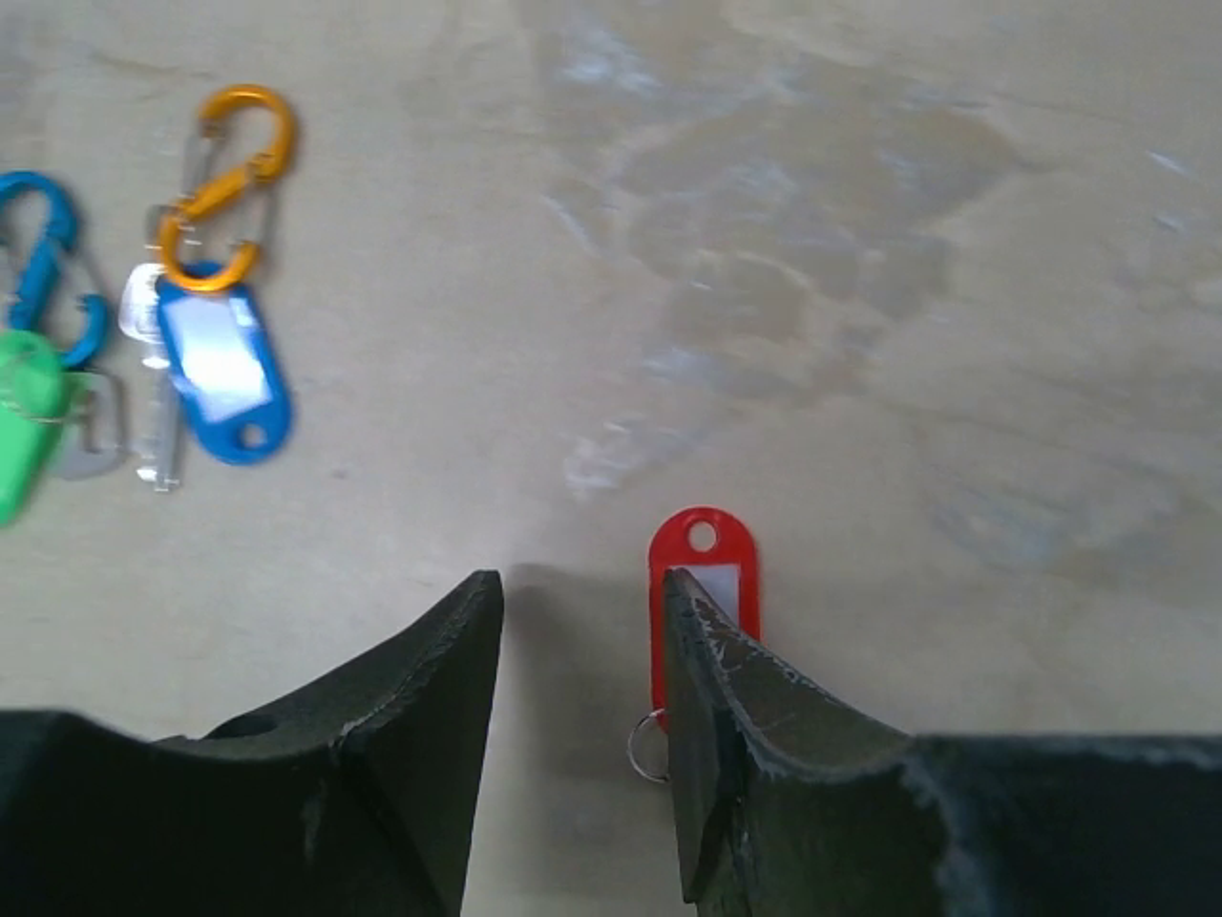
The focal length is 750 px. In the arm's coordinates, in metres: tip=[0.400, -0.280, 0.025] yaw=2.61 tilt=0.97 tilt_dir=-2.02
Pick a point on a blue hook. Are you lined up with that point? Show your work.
Blue hook: pixel (35, 285)
Spot straight below the gripper: (586, 588)
Error right in the picture ~ -0.128 m
Error up in the picture ~ 0.070 m
Picture right, in the arm's axes = (cos(yaw), sin(yaw)) = (cos(2.61), sin(2.61)) = (-0.862, 0.507)
Picture up, in the arm's axes = (-sin(yaw), cos(yaw)) = (-0.507, -0.862)
Move = error right * picture right + error up * picture up = -0.128 * (-0.862, 0.507) + 0.070 * (-0.507, -0.862) = (0.075, -0.125) m
New position = tip + move = (0.400, -0.280) + (0.075, -0.125) = (0.475, -0.405) m
Length of the move = sqrt(0.075**2 + (-0.125)**2) = 0.146 m
Lined up (within 0.02 m)? 0.146 >= 0.02, so no
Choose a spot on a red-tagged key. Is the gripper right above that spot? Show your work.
Red-tagged key: pixel (701, 539)
Spot straight below the gripper: (586, 588)
Error right in the picture ~ 0.024 m
Error up in the picture ~ 0.010 m
Picture right, in the arm's axes = (cos(yaw), sin(yaw)) = (cos(2.61), sin(2.61)) = (-0.862, 0.507)
Picture up, in the arm's axes = (-sin(yaw), cos(yaw)) = (-0.507, -0.862)
Move = error right * picture right + error up * picture up = 0.024 * (-0.862, 0.507) + 0.010 * (-0.507, -0.862) = (-0.026, 0.004) m
New position = tip + move = (0.400, -0.280) + (-0.026, 0.004) = (0.374, -0.276) m
Length of the move = sqrt((-0.026)**2 + 0.004**2) = 0.026 m
Lined up (within 0.02 m)? 0.026 >= 0.02, so no
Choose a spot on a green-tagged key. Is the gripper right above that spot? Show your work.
Green-tagged key: pixel (35, 400)
Spot straight below the gripper: (586, 588)
Error right in the picture ~ -0.124 m
Error up in the picture ~ 0.042 m
Picture right, in the arm's axes = (cos(yaw), sin(yaw)) = (cos(2.61), sin(2.61)) = (-0.862, 0.507)
Picture up, in the arm's axes = (-sin(yaw), cos(yaw)) = (-0.507, -0.862)
Move = error right * picture right + error up * picture up = -0.124 * (-0.862, 0.507) + 0.042 * (-0.507, -0.862) = (0.086, -0.099) m
New position = tip + move = (0.400, -0.280) + (0.086, -0.099) = (0.486, -0.379) m
Length of the move = sqrt(0.086**2 + (-0.099)**2) = 0.131 m
Lined up (within 0.02 m)? 0.131 >= 0.02, so no
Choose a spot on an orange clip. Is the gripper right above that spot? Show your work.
Orange clip: pixel (264, 167)
Spot straight below the gripper: (586, 588)
Error right in the picture ~ -0.074 m
Error up in the picture ~ 0.096 m
Picture right, in the arm's axes = (cos(yaw), sin(yaw)) = (cos(2.61), sin(2.61)) = (-0.862, 0.507)
Picture up, in the arm's axes = (-sin(yaw), cos(yaw)) = (-0.507, -0.862)
Move = error right * picture right + error up * picture up = -0.074 * (-0.862, 0.507) + 0.096 * (-0.507, -0.862) = (0.015, -0.120) m
New position = tip + move = (0.400, -0.280) + (0.015, -0.120) = (0.415, -0.400) m
Length of the move = sqrt(0.015**2 + (-0.120)**2) = 0.121 m
Lined up (within 0.02 m)? 0.121 >= 0.02, so no
